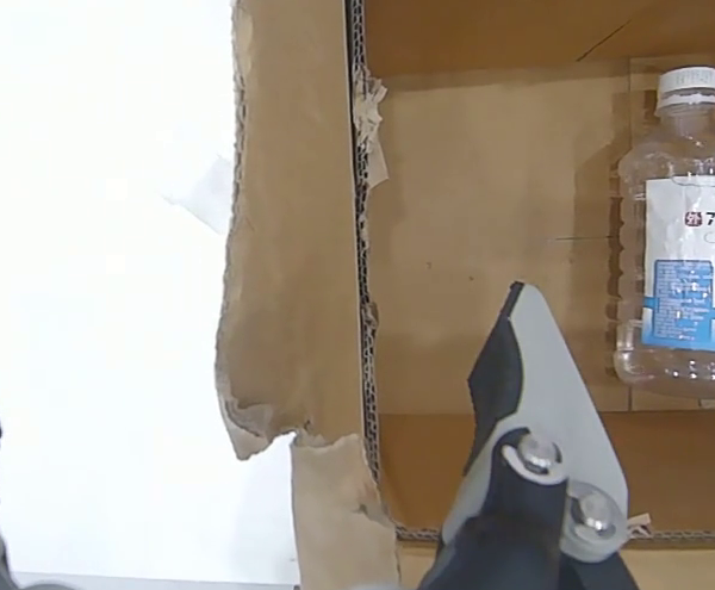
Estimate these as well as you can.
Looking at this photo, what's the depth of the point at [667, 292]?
13.6 in

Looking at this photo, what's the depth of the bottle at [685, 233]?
13.5 in

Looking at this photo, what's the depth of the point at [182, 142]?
14.7 in

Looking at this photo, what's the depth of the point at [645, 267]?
14.3 in

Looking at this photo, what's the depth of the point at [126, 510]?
15.4 in

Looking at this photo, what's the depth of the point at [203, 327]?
15.2 in

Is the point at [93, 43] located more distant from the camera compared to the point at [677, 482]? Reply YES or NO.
YES

